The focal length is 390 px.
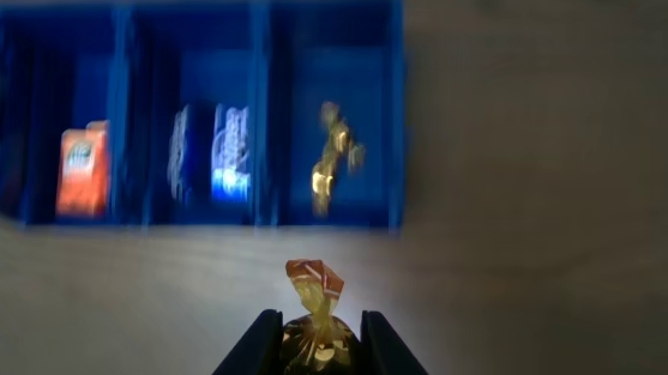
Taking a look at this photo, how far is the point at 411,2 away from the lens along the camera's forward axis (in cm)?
33.7

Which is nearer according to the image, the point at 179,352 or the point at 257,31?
the point at 257,31

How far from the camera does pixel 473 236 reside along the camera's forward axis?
1.071 feet

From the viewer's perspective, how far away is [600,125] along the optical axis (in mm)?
322

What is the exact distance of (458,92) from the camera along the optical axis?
331mm

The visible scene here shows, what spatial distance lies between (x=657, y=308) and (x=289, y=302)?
29.8 cm

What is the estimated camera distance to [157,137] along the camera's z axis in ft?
0.984

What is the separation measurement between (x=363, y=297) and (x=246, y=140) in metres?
0.162

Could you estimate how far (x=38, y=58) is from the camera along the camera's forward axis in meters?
0.299

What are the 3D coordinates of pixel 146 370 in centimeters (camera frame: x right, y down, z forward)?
(-16.8, 16.5, 34.5)

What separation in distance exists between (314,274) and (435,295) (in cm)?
26.3

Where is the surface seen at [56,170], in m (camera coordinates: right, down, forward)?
(-0.226, -0.014, 0.315)

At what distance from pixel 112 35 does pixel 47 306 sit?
253 millimetres

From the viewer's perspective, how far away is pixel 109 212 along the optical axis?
0.914 ft

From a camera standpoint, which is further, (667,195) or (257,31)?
(667,195)

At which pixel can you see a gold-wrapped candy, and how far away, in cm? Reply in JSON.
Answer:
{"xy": [318, 349], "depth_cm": 8.3}

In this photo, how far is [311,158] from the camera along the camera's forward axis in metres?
0.322

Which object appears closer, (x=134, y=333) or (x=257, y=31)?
(x=257, y=31)
